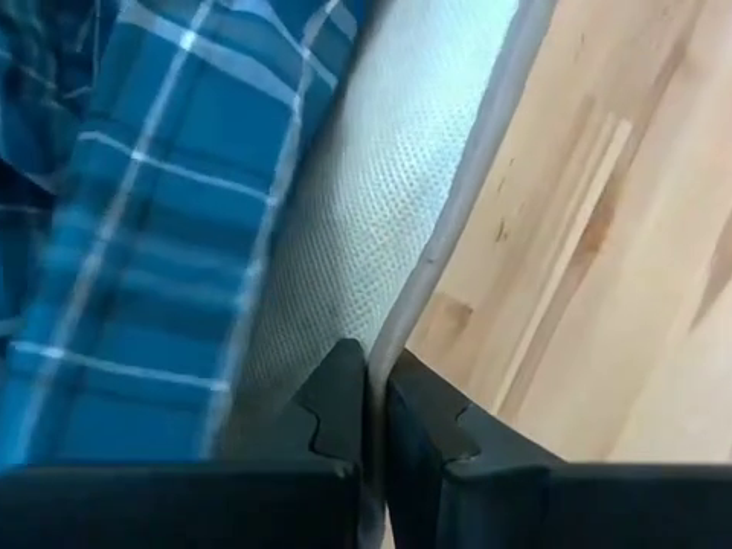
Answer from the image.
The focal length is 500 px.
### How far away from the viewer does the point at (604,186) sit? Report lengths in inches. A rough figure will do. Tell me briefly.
Approximately 13in.

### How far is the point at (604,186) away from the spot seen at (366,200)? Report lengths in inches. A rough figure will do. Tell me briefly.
Approximately 10in.

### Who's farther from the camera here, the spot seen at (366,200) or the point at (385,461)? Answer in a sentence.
I think the spot seen at (366,200).

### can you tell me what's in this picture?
a dark gripper is holding the pale rim of something with a textured whitish inside, with blue plaid cloth on the left and a light wood surface on the right.

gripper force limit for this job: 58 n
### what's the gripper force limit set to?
it's set to 58 n.

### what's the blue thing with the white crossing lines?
it's a piece of plaid fabric.

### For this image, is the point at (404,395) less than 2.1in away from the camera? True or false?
false

